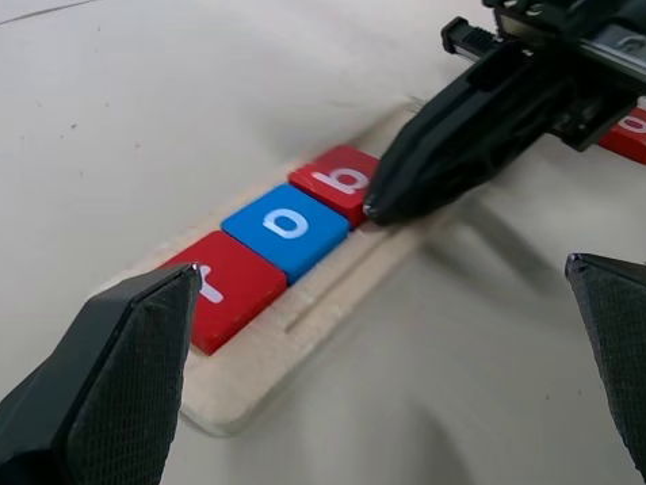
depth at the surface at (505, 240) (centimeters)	18.9
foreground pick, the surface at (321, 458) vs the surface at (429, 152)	surface at (321, 458)
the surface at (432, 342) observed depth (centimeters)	15.7
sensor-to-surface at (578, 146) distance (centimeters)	18.1
